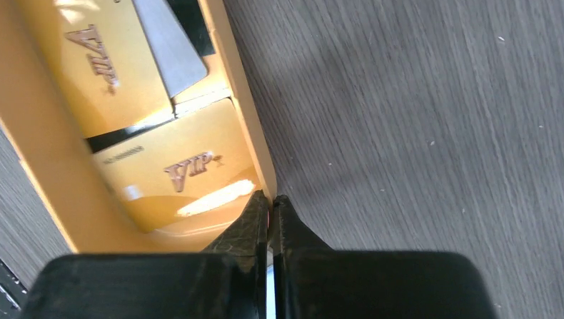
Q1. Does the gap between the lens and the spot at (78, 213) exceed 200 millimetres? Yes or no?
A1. No

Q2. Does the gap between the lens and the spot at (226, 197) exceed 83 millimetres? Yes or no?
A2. Yes

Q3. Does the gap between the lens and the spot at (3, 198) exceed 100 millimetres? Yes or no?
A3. Yes

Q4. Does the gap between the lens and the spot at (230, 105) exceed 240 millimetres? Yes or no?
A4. No

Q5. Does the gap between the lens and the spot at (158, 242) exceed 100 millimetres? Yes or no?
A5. Yes

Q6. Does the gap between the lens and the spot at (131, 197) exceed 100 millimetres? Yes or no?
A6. Yes

